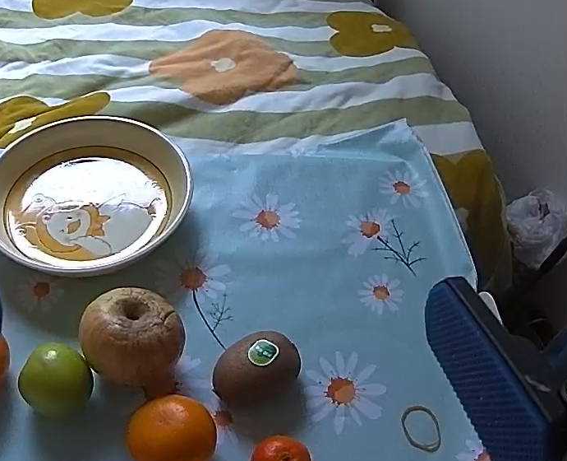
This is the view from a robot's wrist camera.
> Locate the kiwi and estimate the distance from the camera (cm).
(256, 365), 34.3 centimeters
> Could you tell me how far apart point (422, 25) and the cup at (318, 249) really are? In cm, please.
Not found
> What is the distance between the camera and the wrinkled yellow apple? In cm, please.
About 31.4 centimeters
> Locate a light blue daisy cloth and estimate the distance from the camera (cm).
(292, 236), 47.1 centimeters
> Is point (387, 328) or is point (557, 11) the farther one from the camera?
Point (557, 11)
